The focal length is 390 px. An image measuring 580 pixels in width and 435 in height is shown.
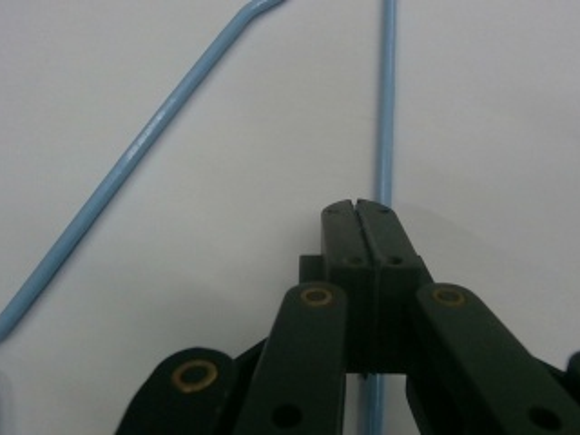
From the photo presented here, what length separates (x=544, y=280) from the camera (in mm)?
106

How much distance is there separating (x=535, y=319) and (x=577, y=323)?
1.1 centimetres

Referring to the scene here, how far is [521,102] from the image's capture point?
12.4 cm

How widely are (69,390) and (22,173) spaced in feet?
0.222

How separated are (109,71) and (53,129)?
0.087 ft

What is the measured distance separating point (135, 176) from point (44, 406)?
6.7 centimetres

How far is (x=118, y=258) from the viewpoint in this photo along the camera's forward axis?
117 mm

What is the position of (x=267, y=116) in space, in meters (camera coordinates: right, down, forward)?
(-0.007, -0.033, 0.128)

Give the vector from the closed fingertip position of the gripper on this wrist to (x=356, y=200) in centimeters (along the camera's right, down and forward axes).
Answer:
(0.3, -1.4, 0.6)

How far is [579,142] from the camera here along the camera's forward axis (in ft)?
0.389

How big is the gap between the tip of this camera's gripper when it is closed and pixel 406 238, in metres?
0.031

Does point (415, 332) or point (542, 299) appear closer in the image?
point (415, 332)

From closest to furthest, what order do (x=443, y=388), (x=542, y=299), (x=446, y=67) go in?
(x=443, y=388) < (x=542, y=299) < (x=446, y=67)

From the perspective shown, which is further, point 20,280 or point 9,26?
point 9,26

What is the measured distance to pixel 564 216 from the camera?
4.39 inches

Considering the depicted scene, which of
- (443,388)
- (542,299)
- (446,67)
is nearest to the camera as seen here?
(443,388)

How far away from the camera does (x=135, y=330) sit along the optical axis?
111 millimetres

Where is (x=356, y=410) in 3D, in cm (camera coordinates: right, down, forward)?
(1.6, 4.8, 9.6)

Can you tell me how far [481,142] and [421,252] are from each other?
42mm

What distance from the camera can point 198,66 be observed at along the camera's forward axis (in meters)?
0.135

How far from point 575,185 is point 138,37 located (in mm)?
153

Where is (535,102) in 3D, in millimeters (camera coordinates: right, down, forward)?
(81, -38, 124)

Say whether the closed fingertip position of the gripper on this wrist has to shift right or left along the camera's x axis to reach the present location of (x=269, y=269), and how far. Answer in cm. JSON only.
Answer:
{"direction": "left", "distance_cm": 2.3}

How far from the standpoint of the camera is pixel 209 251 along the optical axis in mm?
116

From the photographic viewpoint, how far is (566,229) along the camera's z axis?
110 millimetres

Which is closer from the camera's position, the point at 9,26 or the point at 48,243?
the point at 48,243

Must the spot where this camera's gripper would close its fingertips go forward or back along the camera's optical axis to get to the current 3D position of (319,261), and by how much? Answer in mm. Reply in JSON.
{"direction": "back", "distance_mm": 25}
